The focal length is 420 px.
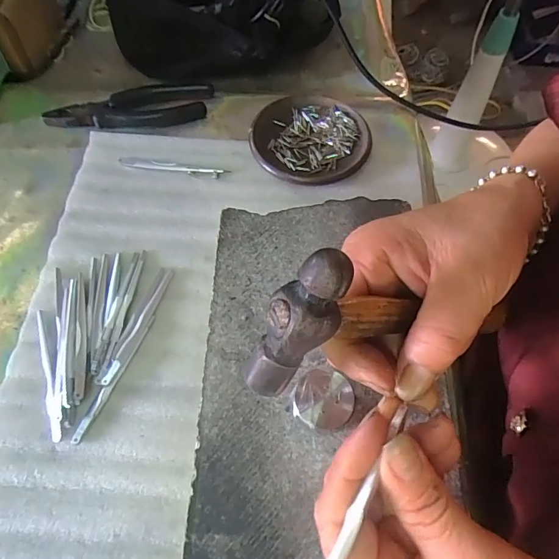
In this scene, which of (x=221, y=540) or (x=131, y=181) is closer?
(x=221, y=540)

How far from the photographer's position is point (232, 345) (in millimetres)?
264

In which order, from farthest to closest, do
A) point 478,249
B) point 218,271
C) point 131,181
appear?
point 131,181, point 218,271, point 478,249

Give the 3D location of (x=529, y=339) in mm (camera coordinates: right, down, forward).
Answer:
(133, 32, 221)

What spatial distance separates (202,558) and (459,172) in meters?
1.004

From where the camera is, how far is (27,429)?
0.957 ft

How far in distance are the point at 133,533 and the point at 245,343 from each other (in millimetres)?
140

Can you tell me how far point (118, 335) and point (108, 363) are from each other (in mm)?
22

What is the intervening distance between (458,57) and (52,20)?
110.9 cm

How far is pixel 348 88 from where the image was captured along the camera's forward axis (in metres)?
0.466

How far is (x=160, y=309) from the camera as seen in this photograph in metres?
0.336

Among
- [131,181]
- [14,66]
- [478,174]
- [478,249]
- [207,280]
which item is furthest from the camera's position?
[478,174]

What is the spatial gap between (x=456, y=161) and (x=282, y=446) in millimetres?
951

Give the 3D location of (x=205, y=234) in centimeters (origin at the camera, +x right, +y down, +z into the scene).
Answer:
(-6.6, -4.0, 36.7)

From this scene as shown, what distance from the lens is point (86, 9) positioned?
1.719 feet

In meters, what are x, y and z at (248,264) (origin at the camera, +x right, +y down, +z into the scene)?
(-0.022, -0.010, 0.290)

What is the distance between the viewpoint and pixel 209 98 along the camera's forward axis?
44.0cm

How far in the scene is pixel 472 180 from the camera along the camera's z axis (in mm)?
1010

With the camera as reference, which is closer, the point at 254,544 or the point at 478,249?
the point at 478,249

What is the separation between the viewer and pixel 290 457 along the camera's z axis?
23.6 centimetres

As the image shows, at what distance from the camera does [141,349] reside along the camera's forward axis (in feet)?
1.046

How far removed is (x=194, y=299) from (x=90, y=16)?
436 millimetres

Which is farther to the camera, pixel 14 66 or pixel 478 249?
pixel 14 66
